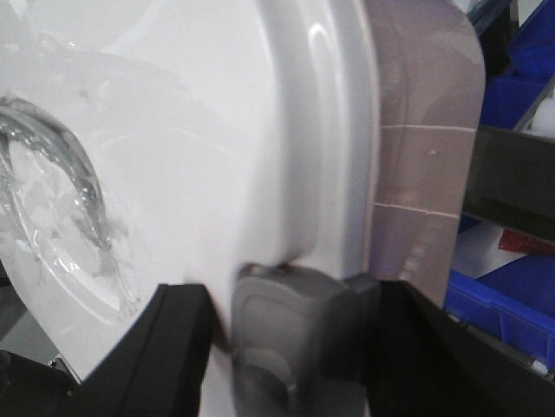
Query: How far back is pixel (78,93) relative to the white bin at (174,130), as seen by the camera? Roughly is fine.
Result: 0.02 m
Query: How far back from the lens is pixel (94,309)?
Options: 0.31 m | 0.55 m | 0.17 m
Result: 0.17 m
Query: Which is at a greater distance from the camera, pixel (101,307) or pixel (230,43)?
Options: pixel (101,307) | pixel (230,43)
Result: pixel (101,307)
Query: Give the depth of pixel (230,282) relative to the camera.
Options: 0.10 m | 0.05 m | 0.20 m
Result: 0.10 m
